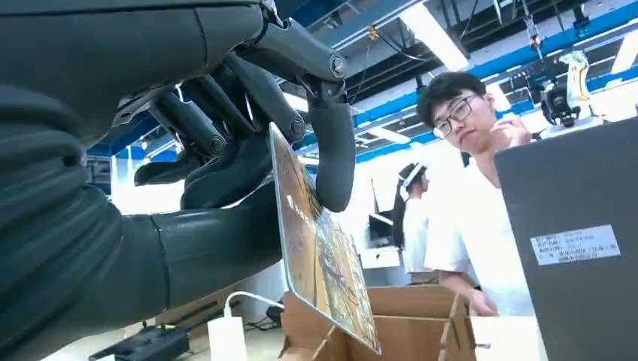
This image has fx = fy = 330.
Where along the depth axis is pixel (296, 315), counting from the camera, in cm? Tell me briefly.
Answer: Looks like 35.1 cm.
